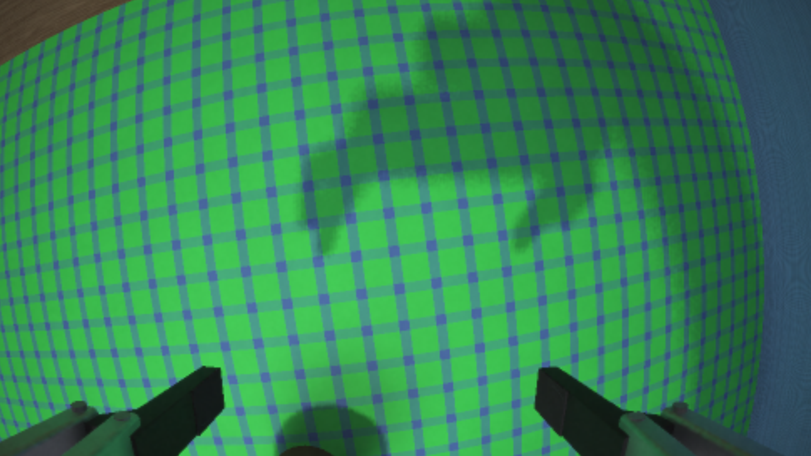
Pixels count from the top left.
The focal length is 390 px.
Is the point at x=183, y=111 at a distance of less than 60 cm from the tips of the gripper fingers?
yep
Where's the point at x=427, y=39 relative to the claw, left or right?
right
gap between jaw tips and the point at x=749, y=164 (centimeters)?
43.7 cm
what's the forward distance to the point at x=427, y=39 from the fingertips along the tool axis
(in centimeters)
14.0 cm
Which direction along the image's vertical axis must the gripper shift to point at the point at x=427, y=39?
up
